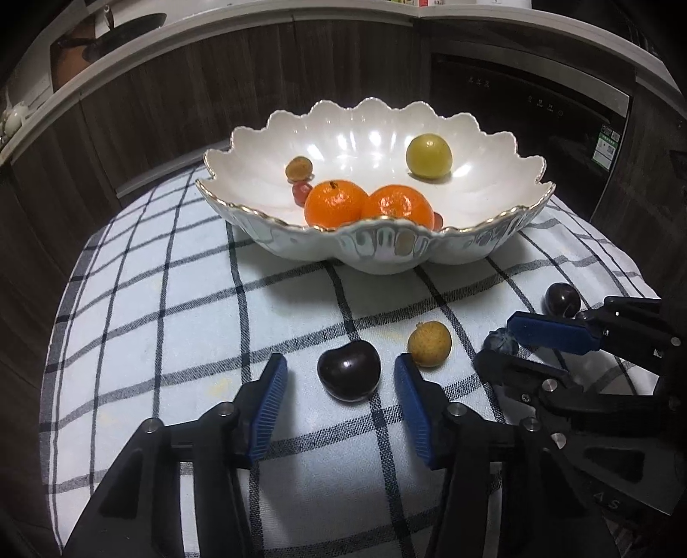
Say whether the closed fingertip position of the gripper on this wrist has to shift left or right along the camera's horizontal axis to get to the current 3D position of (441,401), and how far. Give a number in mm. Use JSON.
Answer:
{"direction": "right", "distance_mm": 35}

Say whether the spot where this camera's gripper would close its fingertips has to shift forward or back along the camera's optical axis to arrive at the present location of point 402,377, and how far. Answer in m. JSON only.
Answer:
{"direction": "back", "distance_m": 0.025}

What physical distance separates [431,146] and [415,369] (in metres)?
0.210

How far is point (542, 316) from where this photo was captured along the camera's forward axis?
11.1 cm

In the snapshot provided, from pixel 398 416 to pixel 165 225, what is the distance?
0.274 metres

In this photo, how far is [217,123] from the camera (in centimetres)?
53.5

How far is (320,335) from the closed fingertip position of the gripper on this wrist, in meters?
0.021

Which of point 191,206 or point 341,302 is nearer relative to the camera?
point 341,302

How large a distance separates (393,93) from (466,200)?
0.679m

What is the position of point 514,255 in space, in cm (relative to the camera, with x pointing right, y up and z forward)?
(13.9, 2.9, 17.5)

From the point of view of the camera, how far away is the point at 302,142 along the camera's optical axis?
26.4 cm

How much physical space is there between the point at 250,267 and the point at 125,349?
113 millimetres

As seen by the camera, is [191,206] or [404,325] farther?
[191,206]

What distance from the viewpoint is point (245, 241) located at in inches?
7.93

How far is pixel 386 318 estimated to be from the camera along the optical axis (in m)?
0.150

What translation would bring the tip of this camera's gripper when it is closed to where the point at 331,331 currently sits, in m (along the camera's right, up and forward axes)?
(-0.004, 0.013, 0.016)

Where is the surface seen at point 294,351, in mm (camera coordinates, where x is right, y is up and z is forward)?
(-25, -32, 140)

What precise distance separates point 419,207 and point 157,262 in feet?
0.704

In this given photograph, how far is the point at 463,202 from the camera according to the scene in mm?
210

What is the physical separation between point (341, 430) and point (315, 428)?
0.012 metres

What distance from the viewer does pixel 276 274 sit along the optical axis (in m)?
0.177

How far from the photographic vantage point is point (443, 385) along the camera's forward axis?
0.396 feet

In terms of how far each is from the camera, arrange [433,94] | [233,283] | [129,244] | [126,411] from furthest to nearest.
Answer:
1. [433,94]
2. [129,244]
3. [233,283]
4. [126,411]

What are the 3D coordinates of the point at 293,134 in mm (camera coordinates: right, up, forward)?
(-52, 179, 259)

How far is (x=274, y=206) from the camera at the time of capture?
211 mm

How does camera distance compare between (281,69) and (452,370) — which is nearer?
(452,370)

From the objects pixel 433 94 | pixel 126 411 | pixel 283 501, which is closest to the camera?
pixel 283 501
